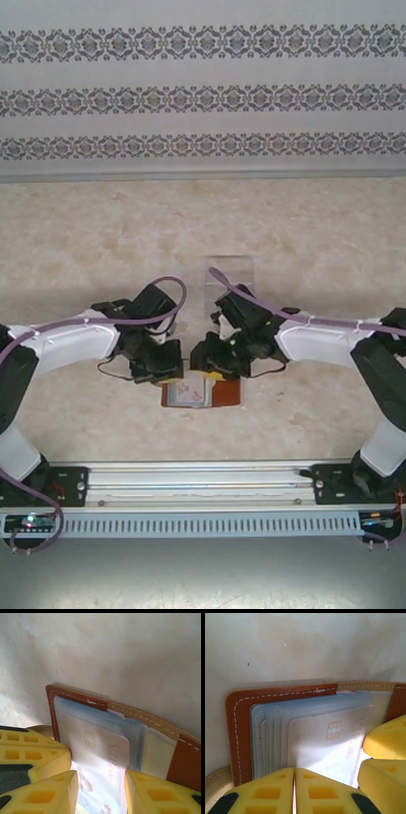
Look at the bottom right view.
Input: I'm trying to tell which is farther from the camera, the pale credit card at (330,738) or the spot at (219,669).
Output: The pale credit card at (330,738).
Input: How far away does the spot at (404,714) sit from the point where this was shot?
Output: 12.3 cm.
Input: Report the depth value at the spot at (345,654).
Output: 9.2 cm.
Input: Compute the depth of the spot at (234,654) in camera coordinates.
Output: 6.5 cm.
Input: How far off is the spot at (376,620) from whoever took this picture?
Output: 9.2 cm.
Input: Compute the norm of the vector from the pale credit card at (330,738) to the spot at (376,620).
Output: 6.8 cm.
